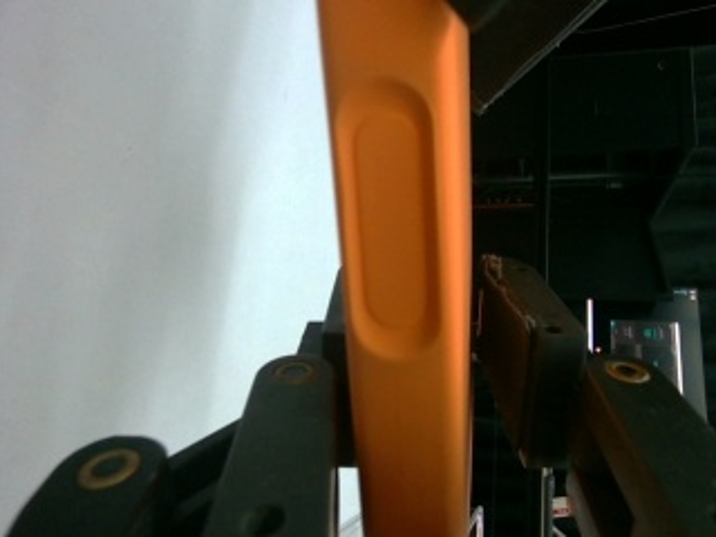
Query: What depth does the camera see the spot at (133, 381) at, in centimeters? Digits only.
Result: 15.8
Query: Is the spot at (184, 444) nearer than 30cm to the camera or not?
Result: Yes
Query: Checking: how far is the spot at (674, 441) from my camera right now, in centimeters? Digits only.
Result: 5.3
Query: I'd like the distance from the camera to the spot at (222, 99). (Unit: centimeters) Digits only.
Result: 19.7
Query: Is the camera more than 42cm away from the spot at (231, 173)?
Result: No
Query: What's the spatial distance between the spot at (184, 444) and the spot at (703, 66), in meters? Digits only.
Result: 2.716
